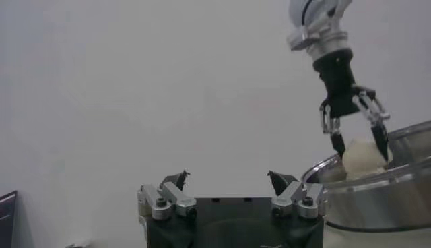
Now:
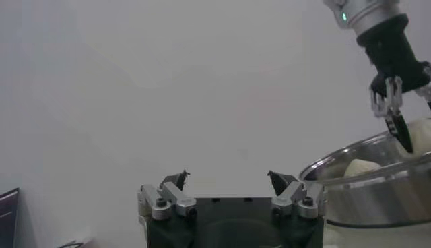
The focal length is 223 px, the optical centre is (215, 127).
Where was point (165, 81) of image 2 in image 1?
[165, 83]
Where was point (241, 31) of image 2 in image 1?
[241, 33]
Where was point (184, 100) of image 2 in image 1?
[185, 102]
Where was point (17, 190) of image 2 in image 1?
[15, 193]
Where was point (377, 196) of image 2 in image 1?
[381, 200]
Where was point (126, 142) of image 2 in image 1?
[126, 144]
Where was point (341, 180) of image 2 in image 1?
[344, 183]
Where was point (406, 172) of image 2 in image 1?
[411, 175]
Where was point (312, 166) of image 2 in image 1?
[313, 169]
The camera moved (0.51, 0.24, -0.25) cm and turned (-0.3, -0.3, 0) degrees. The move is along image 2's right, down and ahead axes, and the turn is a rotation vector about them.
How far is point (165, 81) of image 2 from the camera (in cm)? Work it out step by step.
Same point in image 1: (165, 83)
Lens distortion: small
With the camera's turn undone = (165, 83) rotated by (0.3, 0.3, 0) degrees = (166, 82)
Shift in x = 166 - 165 = 1 px, too small to triangulate
Depth by eye ≈ 63.2 cm
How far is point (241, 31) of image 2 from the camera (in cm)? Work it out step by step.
Same point in image 1: (241, 33)
Lens distortion: small
With the camera's turn undone = (241, 33) rotated by (0.3, 0.3, 0) degrees = (242, 32)
Shift in x = 242 - 241 = 1 px, too small to triangulate
Depth by eye ≈ 61.8 cm
